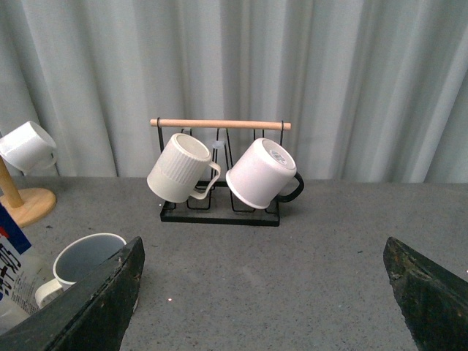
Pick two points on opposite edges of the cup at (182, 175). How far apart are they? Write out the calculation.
Actual span ≈ 11.3 cm
Edges: (168, 200), (202, 144)
Span in pixels = √((202 - 168)² + (200 - 144)²) = 66 px
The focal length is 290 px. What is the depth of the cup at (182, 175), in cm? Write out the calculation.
Distance from the camera = focal length · actual span / span in pixels = 290 · 11.3 / 66 = 49.7 cm
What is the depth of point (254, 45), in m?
0.58
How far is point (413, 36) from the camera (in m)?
0.53
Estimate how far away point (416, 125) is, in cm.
64.9
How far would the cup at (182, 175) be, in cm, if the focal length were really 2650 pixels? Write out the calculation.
Distance from the camera = focal length · actual span / span in pixels = 2650 · 11.3 / 66 = 453.7 cm
